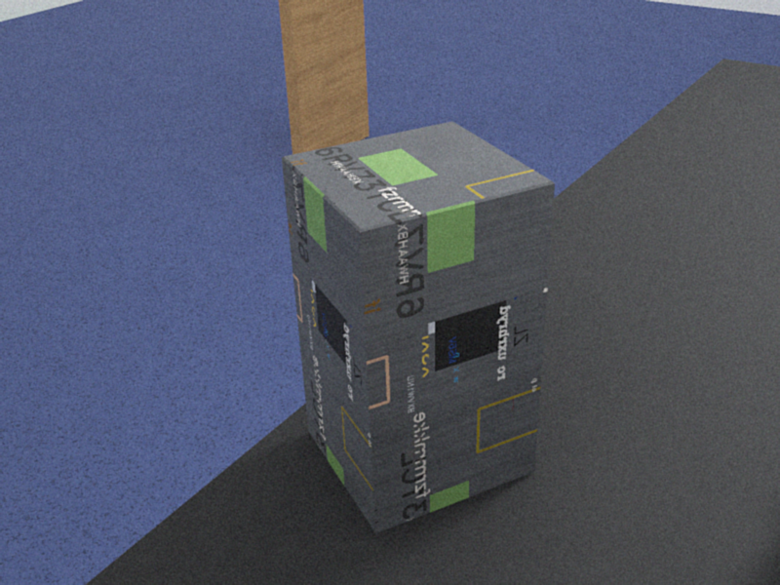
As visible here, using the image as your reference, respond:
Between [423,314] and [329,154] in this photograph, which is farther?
[329,154]

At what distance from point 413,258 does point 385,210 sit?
0.062 feet

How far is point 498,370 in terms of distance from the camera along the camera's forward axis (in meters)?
0.341

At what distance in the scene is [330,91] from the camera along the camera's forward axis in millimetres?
2778

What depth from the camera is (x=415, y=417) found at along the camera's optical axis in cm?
33.3

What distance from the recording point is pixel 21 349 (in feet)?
6.474

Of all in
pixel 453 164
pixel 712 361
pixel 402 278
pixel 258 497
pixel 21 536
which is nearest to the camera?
pixel 402 278

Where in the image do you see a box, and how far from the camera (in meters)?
(420, 314), 0.311 meters

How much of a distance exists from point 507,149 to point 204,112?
3.791ft

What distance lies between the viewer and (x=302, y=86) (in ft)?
8.736

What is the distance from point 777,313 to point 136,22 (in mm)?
4466

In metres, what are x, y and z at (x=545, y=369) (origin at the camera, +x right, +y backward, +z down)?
(0.078, -0.445, 0.038)

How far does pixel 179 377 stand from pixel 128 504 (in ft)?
1.212

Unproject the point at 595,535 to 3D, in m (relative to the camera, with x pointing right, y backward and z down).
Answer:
(0.081, -0.349, 0.095)

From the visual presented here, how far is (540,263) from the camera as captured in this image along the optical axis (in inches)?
12.82

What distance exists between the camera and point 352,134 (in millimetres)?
2939

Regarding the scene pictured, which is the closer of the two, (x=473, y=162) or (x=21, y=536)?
(x=473, y=162)

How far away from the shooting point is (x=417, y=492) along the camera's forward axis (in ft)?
1.157
